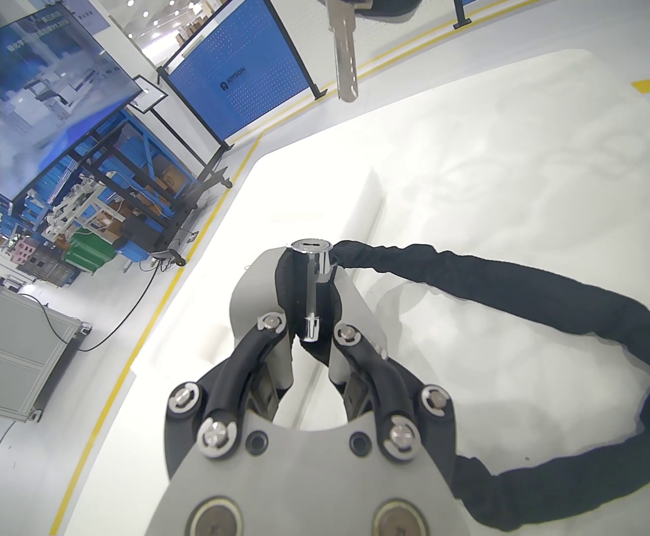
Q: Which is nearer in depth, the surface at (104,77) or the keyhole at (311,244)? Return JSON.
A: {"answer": "keyhole at (311,244)"}
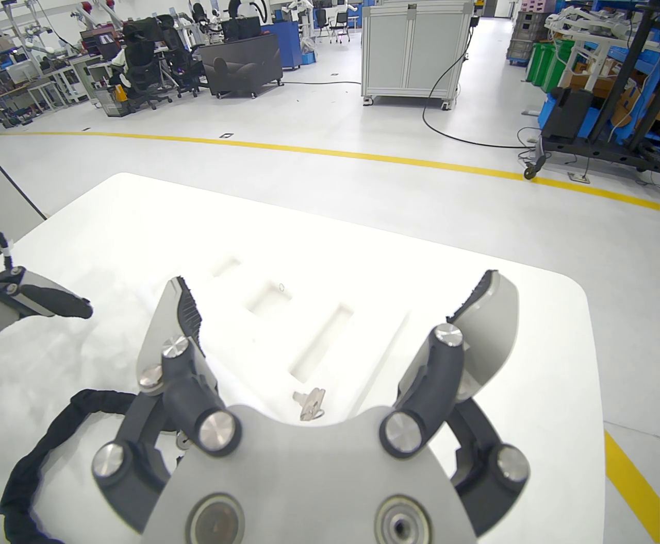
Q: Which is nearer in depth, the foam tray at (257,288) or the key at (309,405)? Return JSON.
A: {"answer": "key"}
